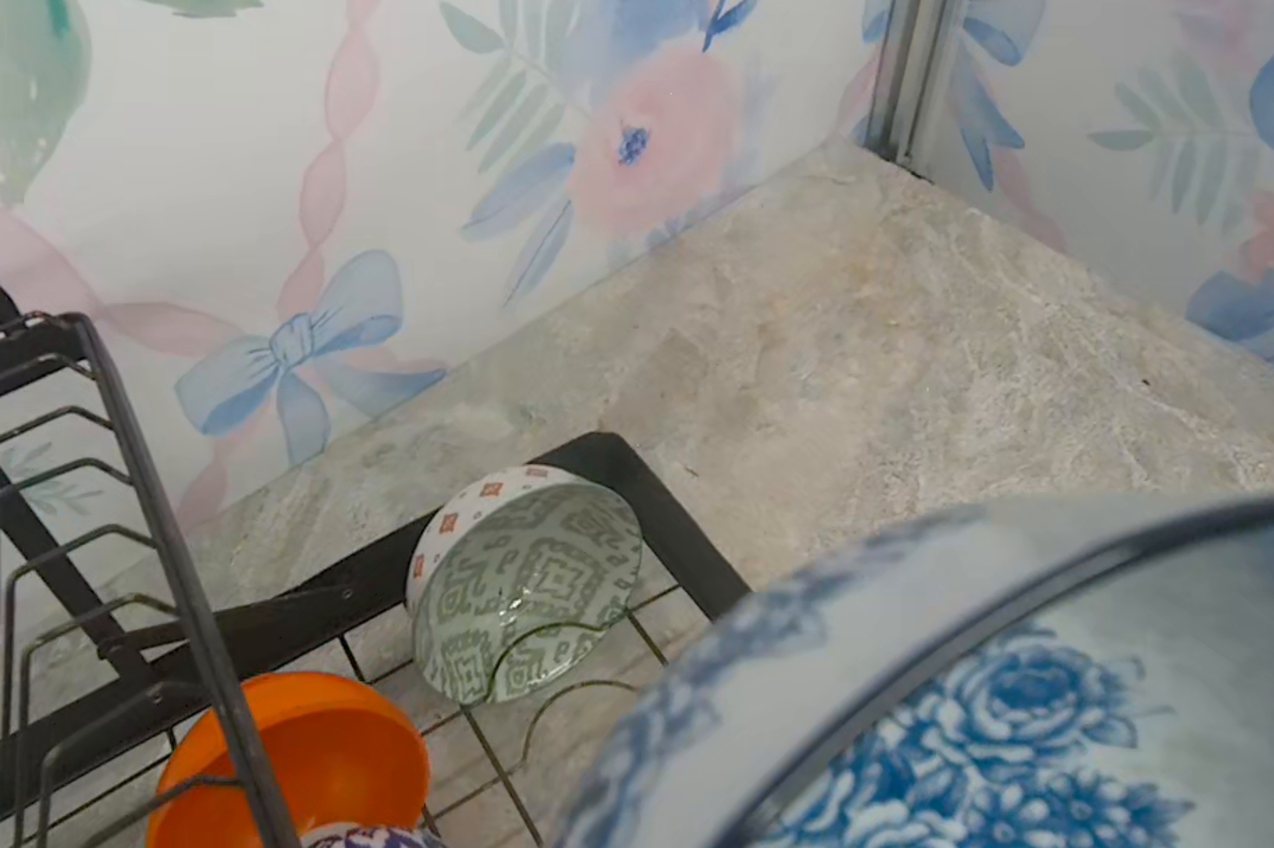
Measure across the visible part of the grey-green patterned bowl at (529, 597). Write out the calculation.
Real size ≈ 12.0 cm
Edges: (431, 684), (625, 502)
Size in the image = √((625 - 431)² + (684 - 502)²) = 266 px
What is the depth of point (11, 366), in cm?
29.0
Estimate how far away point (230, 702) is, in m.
0.20
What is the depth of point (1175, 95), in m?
0.58
